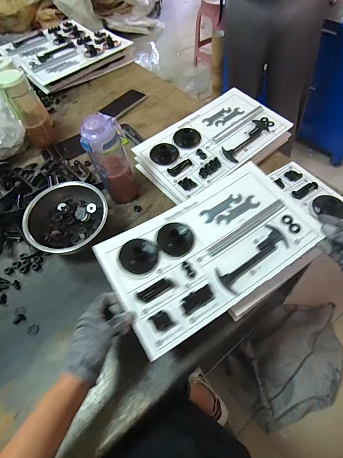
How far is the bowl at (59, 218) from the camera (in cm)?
61.3
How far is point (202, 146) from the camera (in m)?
0.71
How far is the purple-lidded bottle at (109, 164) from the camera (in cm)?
60.1
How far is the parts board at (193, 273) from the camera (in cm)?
51.0
